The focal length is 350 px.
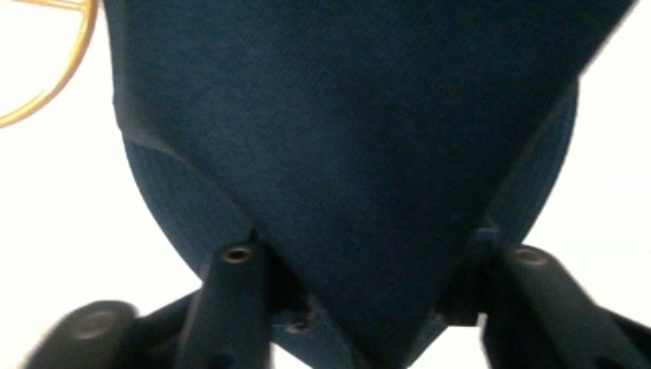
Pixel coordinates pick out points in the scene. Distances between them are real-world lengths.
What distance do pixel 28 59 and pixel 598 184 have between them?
0.331 metres

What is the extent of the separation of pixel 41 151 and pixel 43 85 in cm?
3.8

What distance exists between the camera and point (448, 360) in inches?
8.19

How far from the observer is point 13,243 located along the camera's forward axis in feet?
0.671

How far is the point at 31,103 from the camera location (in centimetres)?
19.8

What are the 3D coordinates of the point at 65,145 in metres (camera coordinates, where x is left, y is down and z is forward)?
(0.149, -0.022, 0.200)

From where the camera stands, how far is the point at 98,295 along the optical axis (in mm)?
207

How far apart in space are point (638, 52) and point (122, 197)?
30.3 centimetres

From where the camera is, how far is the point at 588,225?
0.665 ft

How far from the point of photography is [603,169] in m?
0.200

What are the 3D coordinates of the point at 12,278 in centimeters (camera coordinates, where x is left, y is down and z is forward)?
(18.4, 5.5, 20.6)

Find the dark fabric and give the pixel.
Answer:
(348, 151)

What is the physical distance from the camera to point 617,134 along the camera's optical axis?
199mm

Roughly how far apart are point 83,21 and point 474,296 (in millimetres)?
234

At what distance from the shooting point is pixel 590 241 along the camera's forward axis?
20.3 centimetres
